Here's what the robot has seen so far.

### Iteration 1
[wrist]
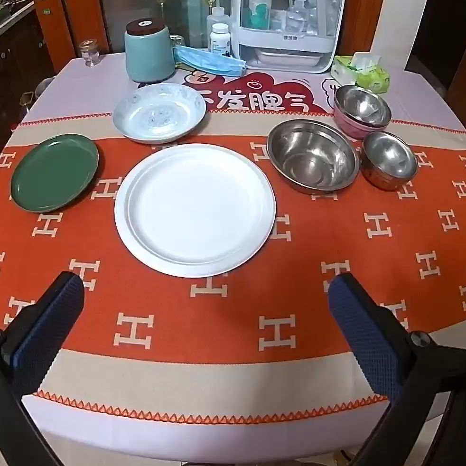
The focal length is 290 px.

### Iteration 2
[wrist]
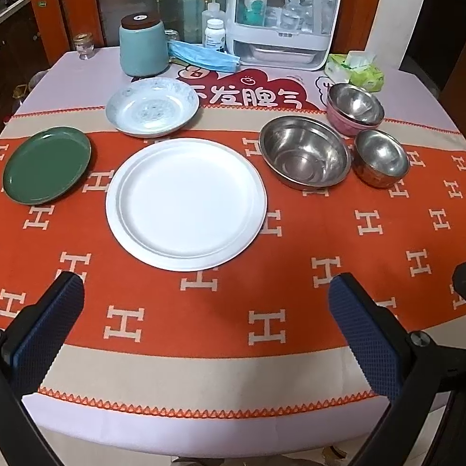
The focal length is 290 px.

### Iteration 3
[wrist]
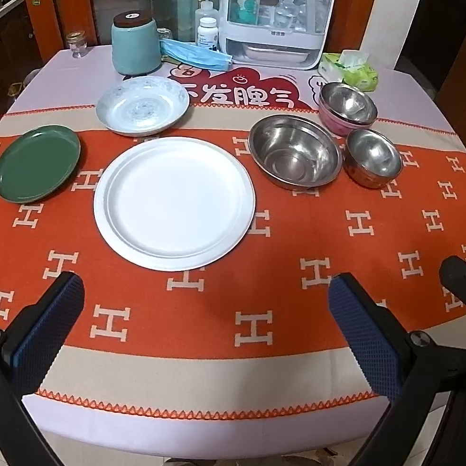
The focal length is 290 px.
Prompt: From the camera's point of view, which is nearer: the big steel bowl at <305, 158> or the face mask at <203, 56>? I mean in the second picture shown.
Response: The big steel bowl

